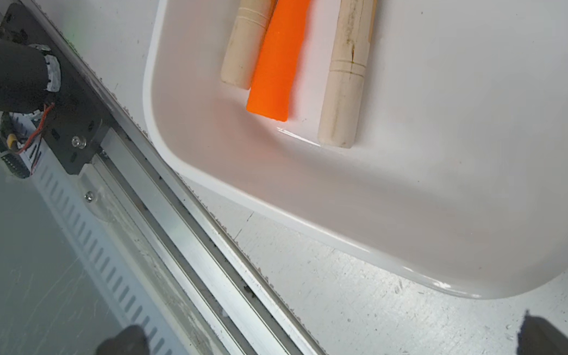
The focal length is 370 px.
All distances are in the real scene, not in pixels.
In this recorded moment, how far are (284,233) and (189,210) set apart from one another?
8.3 centimetres

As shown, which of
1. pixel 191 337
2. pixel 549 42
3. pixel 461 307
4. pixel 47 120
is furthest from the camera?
pixel 47 120

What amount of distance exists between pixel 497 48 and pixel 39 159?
40.9 centimetres

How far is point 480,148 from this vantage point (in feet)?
0.672

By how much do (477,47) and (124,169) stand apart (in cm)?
29.0

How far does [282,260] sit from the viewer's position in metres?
0.268

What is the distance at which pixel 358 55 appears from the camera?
21.5 centimetres

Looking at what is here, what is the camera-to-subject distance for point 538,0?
0.610ft

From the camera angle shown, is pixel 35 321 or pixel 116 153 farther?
pixel 35 321

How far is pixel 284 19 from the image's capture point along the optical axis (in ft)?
0.789

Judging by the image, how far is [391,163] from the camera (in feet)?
0.743

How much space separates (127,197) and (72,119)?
8.8 cm

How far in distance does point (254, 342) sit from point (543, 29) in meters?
0.263

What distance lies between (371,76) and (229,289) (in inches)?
7.04

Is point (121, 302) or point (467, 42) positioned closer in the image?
point (467, 42)

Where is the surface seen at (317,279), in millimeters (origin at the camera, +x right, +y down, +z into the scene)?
(24, 63, 257)

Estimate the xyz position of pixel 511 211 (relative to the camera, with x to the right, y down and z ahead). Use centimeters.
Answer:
(12.3, 1.6, 19.5)

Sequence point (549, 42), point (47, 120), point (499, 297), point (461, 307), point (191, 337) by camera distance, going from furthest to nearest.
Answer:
point (47, 120) > point (191, 337) > point (461, 307) > point (549, 42) > point (499, 297)

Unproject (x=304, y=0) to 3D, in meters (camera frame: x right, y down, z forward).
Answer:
(0.015, -0.114, 0.240)

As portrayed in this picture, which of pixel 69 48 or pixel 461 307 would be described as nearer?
pixel 461 307

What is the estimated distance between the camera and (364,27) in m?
0.213

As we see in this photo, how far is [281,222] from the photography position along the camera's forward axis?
7.31 inches

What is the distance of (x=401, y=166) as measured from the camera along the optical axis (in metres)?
0.224
